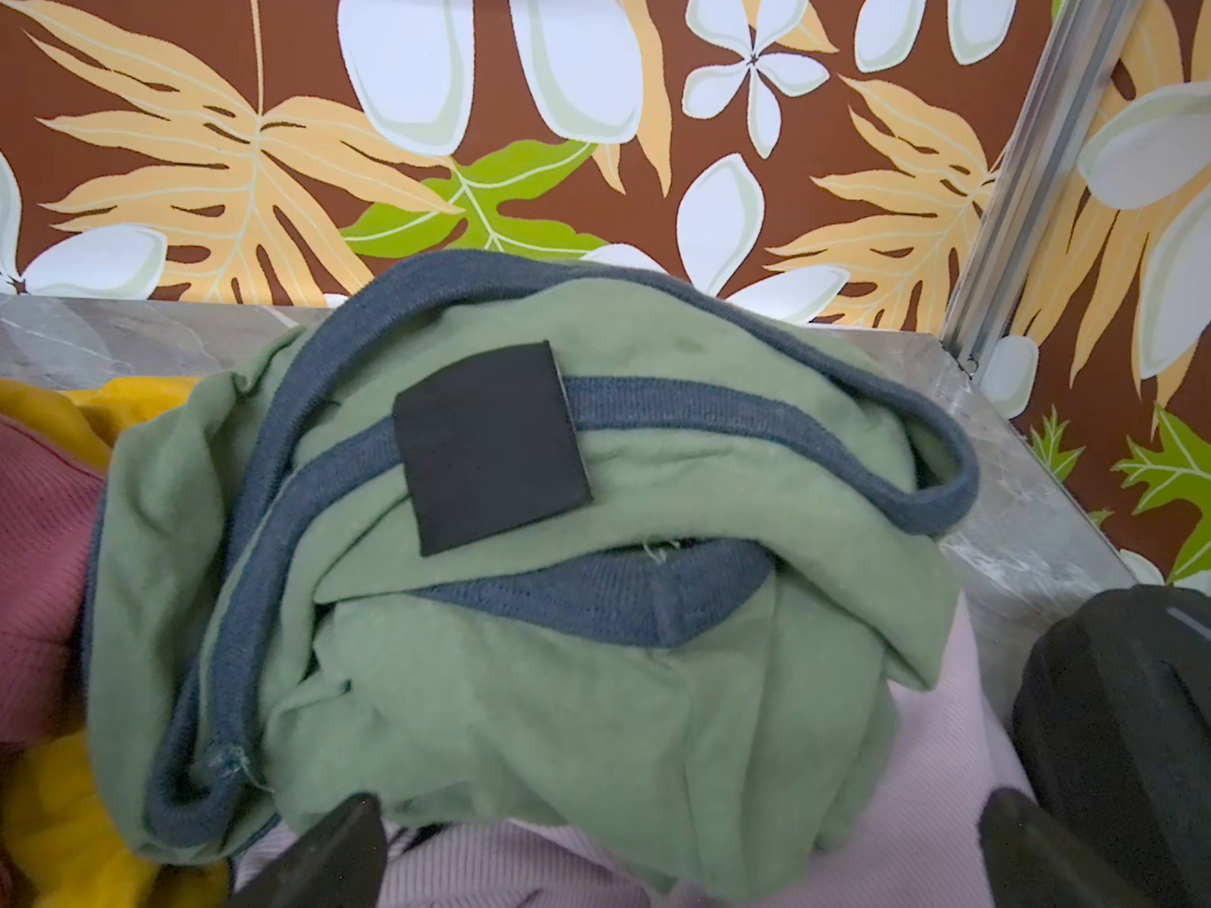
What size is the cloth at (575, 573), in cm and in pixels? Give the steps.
Physical size ≈ 21.2 cm
Endpoints: (100, 541), (953, 600)
Size in the image = √((953 − 100)² + (600 − 541)²) = 855 px
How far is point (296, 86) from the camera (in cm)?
37.7
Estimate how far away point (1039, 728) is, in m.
0.194
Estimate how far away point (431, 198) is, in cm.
42.4
